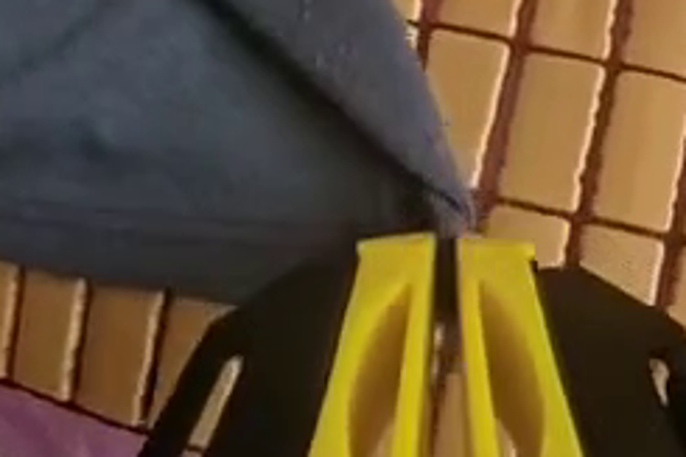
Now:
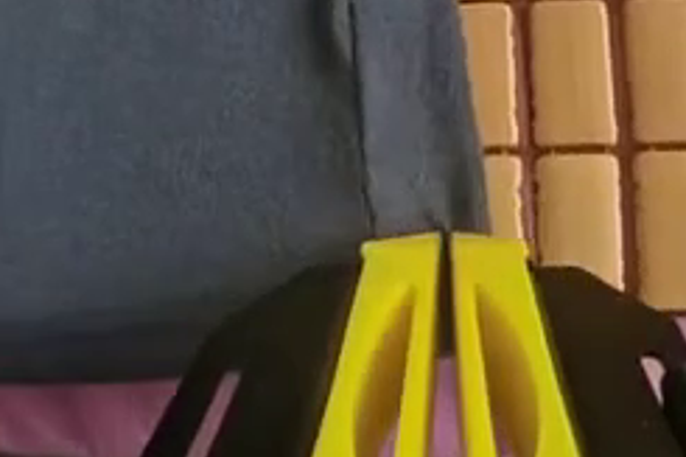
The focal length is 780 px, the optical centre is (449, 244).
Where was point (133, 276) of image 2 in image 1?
hidden
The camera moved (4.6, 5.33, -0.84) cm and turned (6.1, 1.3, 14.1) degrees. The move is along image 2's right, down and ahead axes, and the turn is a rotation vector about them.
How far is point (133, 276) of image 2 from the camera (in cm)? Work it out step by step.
Same point in image 1: hidden, so can't triangulate
Estimated depth ≈ 15.7 cm
